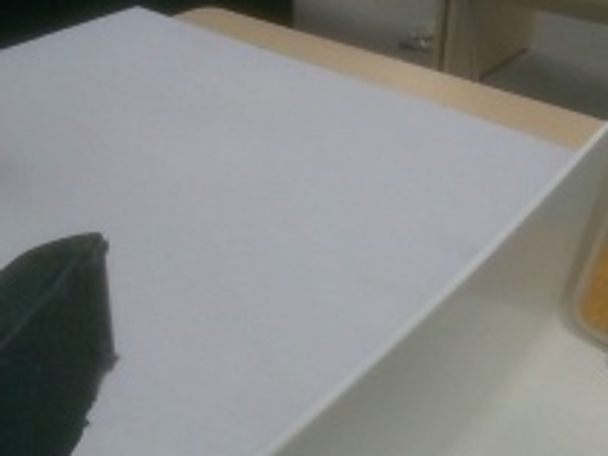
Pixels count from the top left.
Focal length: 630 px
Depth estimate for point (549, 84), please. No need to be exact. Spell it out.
Two hundred seven centimetres
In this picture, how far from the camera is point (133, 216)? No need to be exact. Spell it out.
Thirty-eight centimetres
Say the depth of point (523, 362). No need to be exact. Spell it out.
Twenty-seven centimetres
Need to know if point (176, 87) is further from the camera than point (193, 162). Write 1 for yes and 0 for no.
1
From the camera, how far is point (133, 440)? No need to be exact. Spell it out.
Twenty-five centimetres
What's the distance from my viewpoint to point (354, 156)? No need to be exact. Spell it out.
Forty-three centimetres
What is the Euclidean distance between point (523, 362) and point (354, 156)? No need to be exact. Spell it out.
Twenty centimetres
